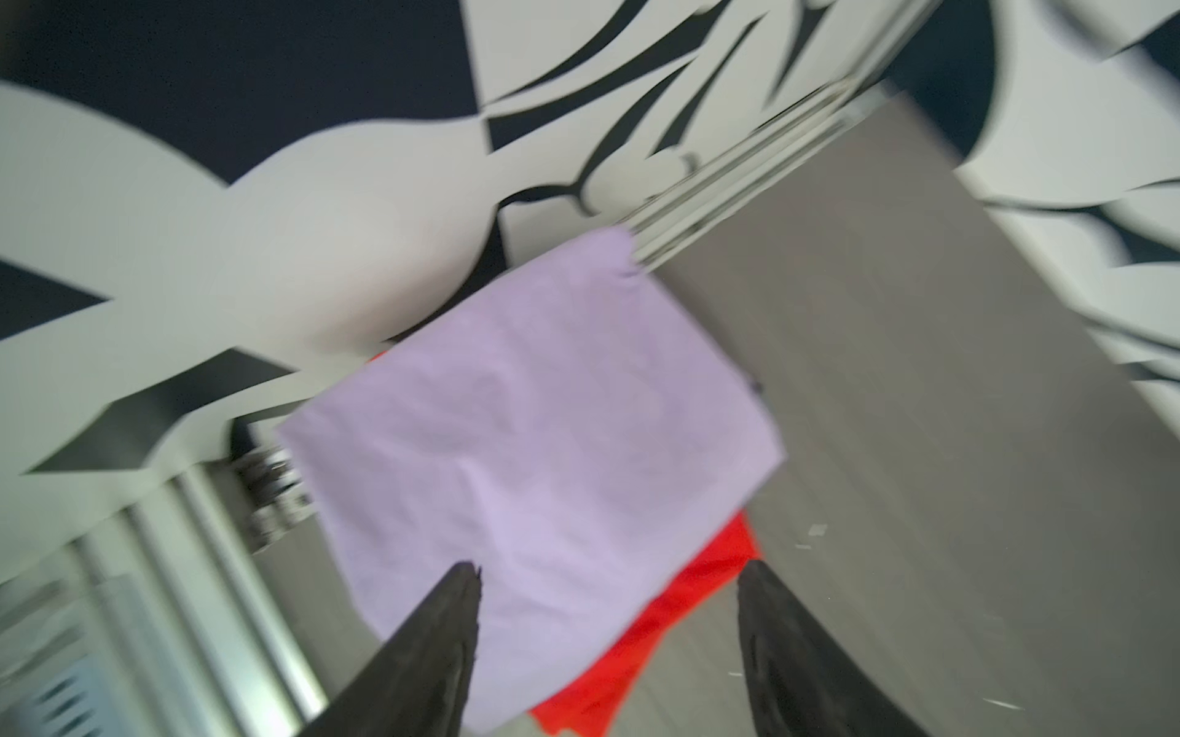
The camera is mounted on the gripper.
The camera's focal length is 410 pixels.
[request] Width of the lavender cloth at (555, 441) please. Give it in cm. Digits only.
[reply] 23.9
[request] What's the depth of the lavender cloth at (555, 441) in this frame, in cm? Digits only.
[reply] 24.0
